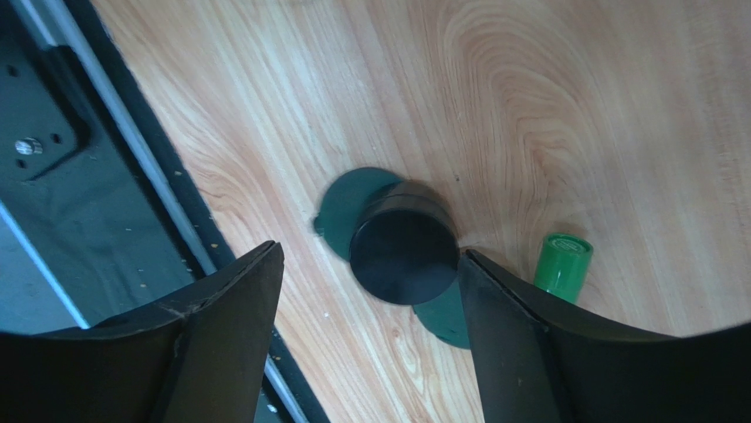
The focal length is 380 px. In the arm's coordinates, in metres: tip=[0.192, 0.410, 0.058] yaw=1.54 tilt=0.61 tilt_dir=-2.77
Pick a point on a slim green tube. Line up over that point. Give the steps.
Slim green tube: at (562, 265)
Spot straight below the gripper: (370, 252)
Offset right in the image ≈ 0.075 m
Offset up in the image ≈ -0.006 m
Image right, in the arm's axes = (cos(yaw), sin(yaw)) = (cos(1.54), sin(1.54)) = (0.031, 1.000)
Image up, in the arm's axes = (-sin(yaw), cos(yaw)) = (-1.000, 0.031)
Move = offset right × image right + offset up × image up = 0.075 × (0.031, 1.000) + (-0.006) × (-1.000, 0.031) = (0.008, 0.075) m
Target = tip + move = (0.192, 0.410) + (0.008, 0.075) = (0.200, 0.485) m
Distance to move = √(0.008² + 0.075²) = 0.075 m
Lined up before the move (within 0.02 m)? 0.075 ≥ 0.02, so no
